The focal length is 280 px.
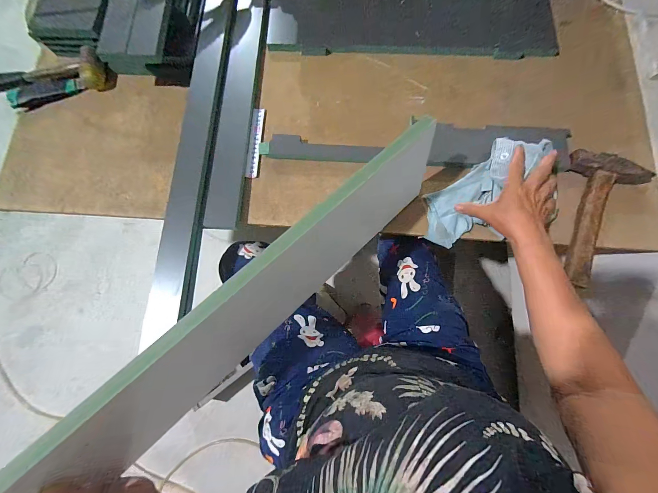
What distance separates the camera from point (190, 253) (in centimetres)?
44.6

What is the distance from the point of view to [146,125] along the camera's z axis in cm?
52.6

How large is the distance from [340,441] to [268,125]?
50.5cm

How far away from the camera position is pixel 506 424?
0.225m

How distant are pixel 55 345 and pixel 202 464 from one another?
642 mm

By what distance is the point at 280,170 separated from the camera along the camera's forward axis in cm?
50.8

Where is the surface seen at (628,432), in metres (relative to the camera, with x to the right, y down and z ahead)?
(0.269, 0.167, 0.249)

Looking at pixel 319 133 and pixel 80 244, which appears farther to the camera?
pixel 80 244

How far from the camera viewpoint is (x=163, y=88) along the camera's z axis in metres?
0.541

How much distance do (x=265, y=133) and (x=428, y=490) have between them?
53.2 cm

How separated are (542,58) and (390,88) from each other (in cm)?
29.9

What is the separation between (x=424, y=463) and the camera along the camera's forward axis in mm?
207

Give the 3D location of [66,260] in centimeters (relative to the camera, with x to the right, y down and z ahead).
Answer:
(-91.0, 4.9, 95.9)

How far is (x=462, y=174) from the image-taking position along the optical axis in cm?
48.5

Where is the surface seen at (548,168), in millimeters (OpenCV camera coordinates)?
(338, -119, 425)

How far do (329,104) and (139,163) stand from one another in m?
0.367

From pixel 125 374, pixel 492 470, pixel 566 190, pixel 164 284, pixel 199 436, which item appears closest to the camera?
pixel 492 470

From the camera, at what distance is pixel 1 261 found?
3.143 feet

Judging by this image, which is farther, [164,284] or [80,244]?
[80,244]

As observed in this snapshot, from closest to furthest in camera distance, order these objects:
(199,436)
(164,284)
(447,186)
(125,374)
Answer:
1. (125,374)
2. (164,284)
3. (447,186)
4. (199,436)

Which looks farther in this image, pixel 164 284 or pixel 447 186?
pixel 447 186

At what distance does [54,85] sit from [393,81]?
663 millimetres

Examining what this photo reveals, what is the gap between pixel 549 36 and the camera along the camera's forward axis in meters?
0.545
